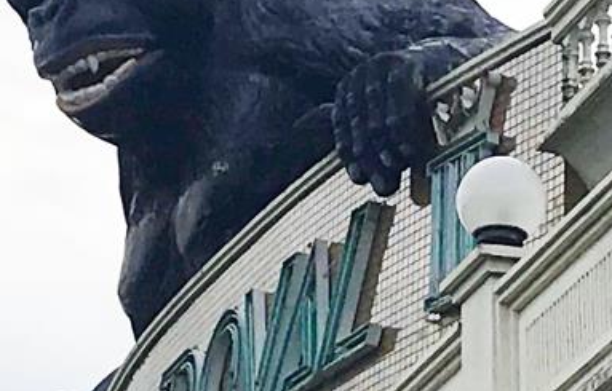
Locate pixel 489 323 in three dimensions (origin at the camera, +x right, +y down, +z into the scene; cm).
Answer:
(74, 51, 1435)

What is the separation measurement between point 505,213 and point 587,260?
611 mm

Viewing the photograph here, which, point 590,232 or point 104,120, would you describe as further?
point 104,120

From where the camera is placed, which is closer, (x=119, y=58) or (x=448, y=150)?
(x=448, y=150)

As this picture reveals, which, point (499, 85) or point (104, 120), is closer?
point (499, 85)

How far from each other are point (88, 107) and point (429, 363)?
7706 mm

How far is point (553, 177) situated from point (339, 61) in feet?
12.1

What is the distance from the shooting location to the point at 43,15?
73.7 ft

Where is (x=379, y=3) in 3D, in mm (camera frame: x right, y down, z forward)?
(438, -1142, 21251)

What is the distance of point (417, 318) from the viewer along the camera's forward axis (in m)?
18.4

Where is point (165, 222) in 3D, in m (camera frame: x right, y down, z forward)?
(-0.88, 0.17, 22.27)

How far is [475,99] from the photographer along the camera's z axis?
18652 millimetres

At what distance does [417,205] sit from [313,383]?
1.11 m

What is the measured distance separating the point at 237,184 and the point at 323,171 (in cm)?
151

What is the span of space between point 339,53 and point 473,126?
8.41ft

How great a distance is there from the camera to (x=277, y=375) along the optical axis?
19508mm

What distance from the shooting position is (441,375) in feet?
48.7

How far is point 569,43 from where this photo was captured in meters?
17.7

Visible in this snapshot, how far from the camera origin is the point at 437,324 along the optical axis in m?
18.1

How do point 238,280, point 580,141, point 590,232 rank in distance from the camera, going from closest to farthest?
1. point 590,232
2. point 580,141
3. point 238,280

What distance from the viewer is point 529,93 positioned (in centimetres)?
1814

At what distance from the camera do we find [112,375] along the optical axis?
22806 mm

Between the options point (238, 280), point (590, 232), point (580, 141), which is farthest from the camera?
point (238, 280)
